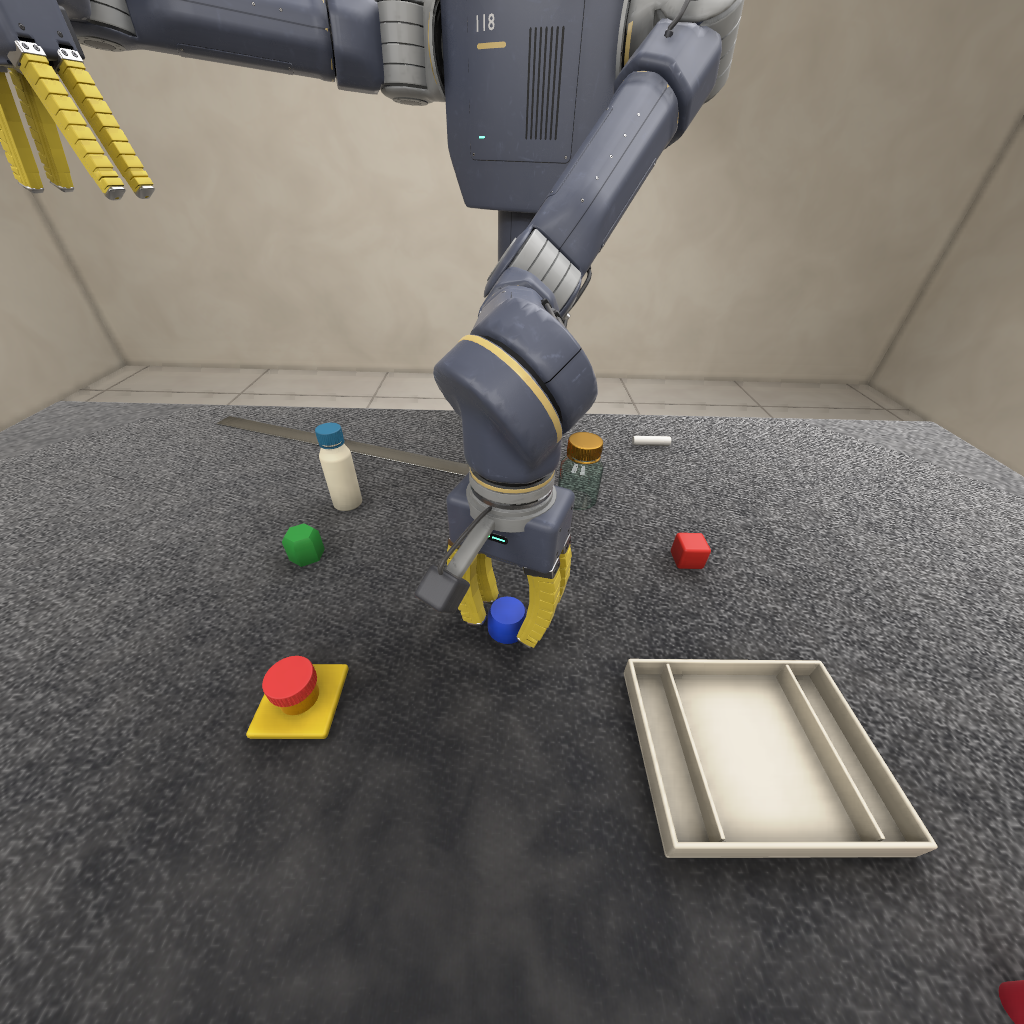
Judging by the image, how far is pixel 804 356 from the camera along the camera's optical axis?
9.410 feet

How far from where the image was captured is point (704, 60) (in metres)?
0.55

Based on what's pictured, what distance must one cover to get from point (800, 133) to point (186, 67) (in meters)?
2.99

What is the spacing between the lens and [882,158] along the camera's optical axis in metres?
2.22

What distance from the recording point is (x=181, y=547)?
0.52m

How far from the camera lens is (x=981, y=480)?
68.4cm

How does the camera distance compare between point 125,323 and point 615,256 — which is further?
point 125,323

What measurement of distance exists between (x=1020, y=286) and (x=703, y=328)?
56.63 inches

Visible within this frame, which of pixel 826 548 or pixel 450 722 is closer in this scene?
pixel 450 722

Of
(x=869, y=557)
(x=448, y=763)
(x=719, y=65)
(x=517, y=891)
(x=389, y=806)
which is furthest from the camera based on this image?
(x=719, y=65)

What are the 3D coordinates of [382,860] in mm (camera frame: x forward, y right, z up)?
(291, -89, -238)

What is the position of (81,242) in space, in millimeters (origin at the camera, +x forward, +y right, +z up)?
(2423, -2448, 1532)

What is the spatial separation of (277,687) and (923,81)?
351.7 cm

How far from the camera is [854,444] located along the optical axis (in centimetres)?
76.3

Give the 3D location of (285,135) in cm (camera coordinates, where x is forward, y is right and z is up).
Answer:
(214.2, -113.9, 189.3)

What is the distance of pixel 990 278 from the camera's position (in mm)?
2249

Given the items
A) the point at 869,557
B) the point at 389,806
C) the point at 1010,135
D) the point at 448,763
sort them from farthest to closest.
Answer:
the point at 1010,135 → the point at 869,557 → the point at 448,763 → the point at 389,806

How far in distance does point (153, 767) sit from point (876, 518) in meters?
0.86

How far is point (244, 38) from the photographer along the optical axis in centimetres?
63.8

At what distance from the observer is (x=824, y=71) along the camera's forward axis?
2.02m

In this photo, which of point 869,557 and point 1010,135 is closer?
point 869,557

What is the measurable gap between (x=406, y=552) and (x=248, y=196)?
9.213 feet

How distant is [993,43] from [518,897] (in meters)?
3.68
